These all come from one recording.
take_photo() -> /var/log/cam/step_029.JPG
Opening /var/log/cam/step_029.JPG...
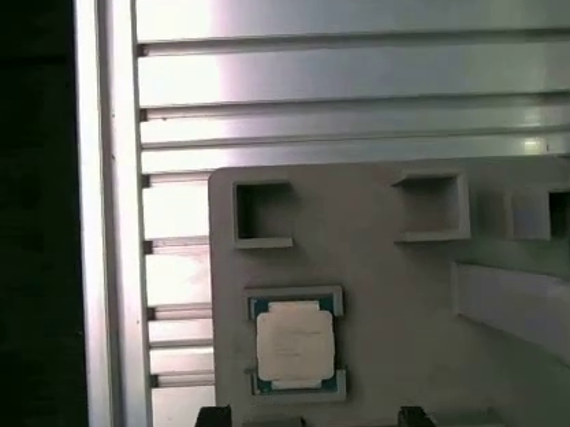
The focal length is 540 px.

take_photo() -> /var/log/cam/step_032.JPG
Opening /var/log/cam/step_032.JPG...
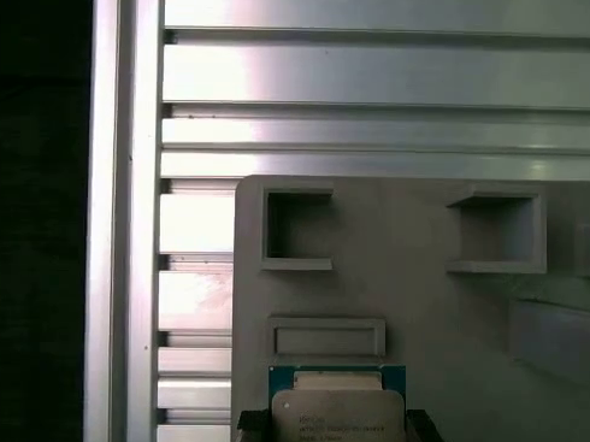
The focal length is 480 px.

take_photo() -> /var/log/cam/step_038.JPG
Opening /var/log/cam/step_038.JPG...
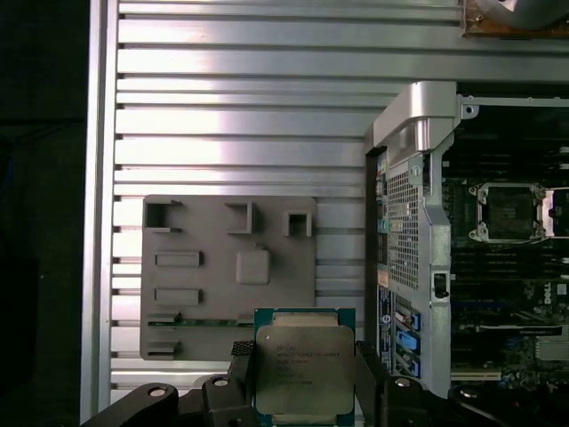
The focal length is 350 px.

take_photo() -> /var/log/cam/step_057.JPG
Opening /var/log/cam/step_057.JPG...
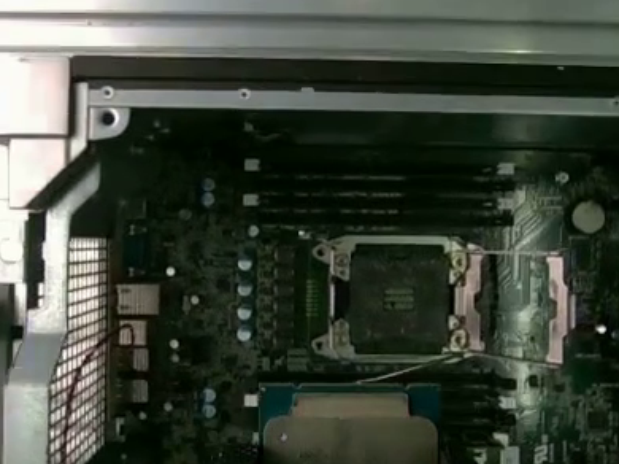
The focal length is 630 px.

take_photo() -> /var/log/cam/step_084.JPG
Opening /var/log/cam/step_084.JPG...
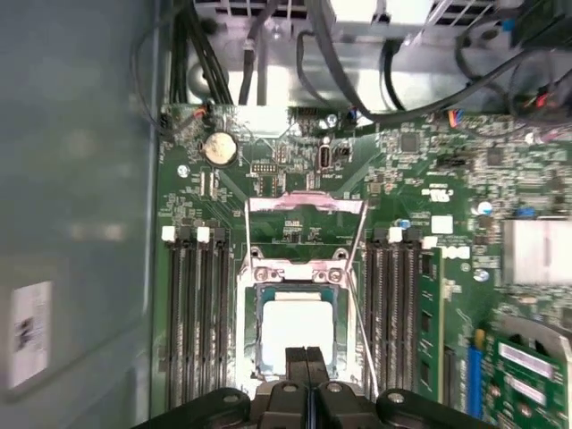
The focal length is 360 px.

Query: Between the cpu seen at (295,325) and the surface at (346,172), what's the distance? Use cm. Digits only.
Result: 10.2
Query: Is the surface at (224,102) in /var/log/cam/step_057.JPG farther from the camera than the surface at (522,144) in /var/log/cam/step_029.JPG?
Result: No.
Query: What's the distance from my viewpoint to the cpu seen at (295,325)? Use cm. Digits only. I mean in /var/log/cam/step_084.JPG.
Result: 21.6
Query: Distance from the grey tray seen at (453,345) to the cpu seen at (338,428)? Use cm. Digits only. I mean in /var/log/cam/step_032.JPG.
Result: 11.4
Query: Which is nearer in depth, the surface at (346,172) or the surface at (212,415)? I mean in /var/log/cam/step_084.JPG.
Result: surface at (212,415)
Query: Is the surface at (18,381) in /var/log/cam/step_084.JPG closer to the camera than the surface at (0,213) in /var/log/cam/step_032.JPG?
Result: Yes.
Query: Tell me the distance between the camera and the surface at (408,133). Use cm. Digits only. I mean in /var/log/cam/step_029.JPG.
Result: 33.1
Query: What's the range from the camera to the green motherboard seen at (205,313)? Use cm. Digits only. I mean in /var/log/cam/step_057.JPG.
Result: 37.5
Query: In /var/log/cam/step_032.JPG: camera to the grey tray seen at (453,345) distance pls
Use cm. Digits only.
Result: 23.9
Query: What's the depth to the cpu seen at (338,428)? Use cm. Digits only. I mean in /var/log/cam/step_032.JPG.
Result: 14.7
